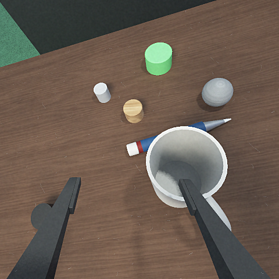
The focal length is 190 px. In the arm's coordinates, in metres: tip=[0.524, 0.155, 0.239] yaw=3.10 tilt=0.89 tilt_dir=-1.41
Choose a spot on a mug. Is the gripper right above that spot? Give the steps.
Mug: pixel (186, 163)
Going straight down, the gripper lands at: (148, 199)
Offset right in the image ≈ 0.055 m
Offset up in the image ≈ 0.048 m
Image right, in the arm's axes = (cos(yaw), sin(yaw)) = (cos(3.10), sin(3.10)) = (-0.999, 0.042)
Image up, in the arm's axes = (-sin(yaw), cos(yaw)) = (-0.042, -0.999)
Move = offset right × image right + offset up × image up = 0.055 × (-0.999, 0.042) + 0.048 × (-0.042, -0.999) = (-0.057, -0.046) m
Target = tip + move = (0.524, 0.155) + (-0.057, -0.046) = (0.467, 0.109) m
Distance to move = √((-0.057)² + (-0.046)²) = 0.073 m
Lined up (within 0.02 m)? 0.073 ≥ 0.02, so no
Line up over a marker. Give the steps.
Marker: pixel (146, 142)
Going straight down, the gripper lands at: (148, 199)
Offset right in the image ≈ 0.003 m
Offset up in the image ≈ 0.076 m
Image right, in the arm's axes = (cos(yaw), sin(yaw)) = (cos(3.10), sin(3.10)) = (-0.999, 0.042)
Image up, in the arm's axes = (-sin(yaw), cos(yaw)) = (-0.042, -0.999)
Move = offset right × image right + offset up × image up = 0.003 × (-0.999, 0.042) + 0.076 × (-0.042, -0.999) = (-0.006, -0.076) m
Target = tip + move = (0.524, 0.155) + (-0.006, -0.076) = (0.518, 0.079) m
Distance to move = √((-0.006)² + (-0.076)²) = 0.076 m
Lined up before moving (within 0.02 m)? 0.076 ≥ 0.02, so no
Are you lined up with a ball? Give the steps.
Ball: pixel (217, 92)
Going straight down, the gripper lands at: (148, 199)
Offset right in the image ≈ 0.101 m
Offset up in the image ≈ 0.134 m
Image right, in the arm's axes = (cos(yaw), sin(yaw)) = (cos(3.10), sin(3.10)) = (-0.999, 0.042)
Image up, in the arm's axes = (-sin(yaw), cos(yaw)) = (-0.042, -0.999)
Move = offset right × image right + offset up × image up = 0.101 × (-0.999, 0.042) + 0.134 × (-0.042, -0.999) = (-0.107, -0.130) m
Target = tip + move = (0.524, 0.155) + (-0.107, -0.130) = (0.417, 0.025) m
Distance to move = √((-0.107)² + (-0.130)²) = 0.168 m
Lined up (within 0.02 m)? 0.168 ≥ 0.02, so no
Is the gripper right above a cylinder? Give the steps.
Cylinder: pixel (133, 111)
Going straight down, the gripper lands at: (148, 199)
Offset right in the image ≈ -0.014 m
Offset up in the image ≈ 0.125 m
Image right, in the arm's axes = (cos(yaw), sin(yaw)) = (cos(3.10), sin(3.10)) = (-0.999, 0.042)
Image up, in the arm's axes = (-sin(yaw), cos(yaw)) = (-0.042, -0.999)
Move = offset right × image right + offset up × image up = -0.014 × (-0.999, 0.042) + 0.125 × (-0.042, -0.999) = (0.009, -0.125) m
Target = tip + move = (0.524, 0.155) + (0.009, -0.125) = (0.533, 0.030) m
Distance to move = √(0.009² + (-0.125)²) = 0.125 m
Lined up (within 0.02 m)? 0.125 ≥ 0.02, so no
